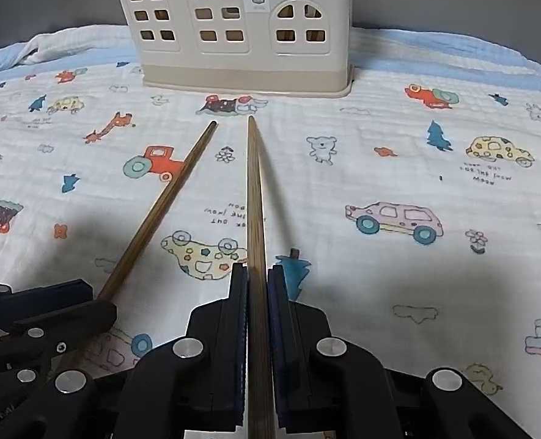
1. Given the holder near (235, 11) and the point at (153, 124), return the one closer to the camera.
the holder near (235, 11)
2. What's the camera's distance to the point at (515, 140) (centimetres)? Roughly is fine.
about 23 centimetres
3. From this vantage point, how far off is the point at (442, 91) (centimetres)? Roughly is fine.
about 28 centimetres
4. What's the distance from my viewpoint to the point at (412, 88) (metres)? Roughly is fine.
about 0.29 metres
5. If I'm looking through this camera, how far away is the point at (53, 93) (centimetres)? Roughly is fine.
about 34 centimetres
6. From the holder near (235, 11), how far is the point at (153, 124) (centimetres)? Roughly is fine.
about 11 centimetres
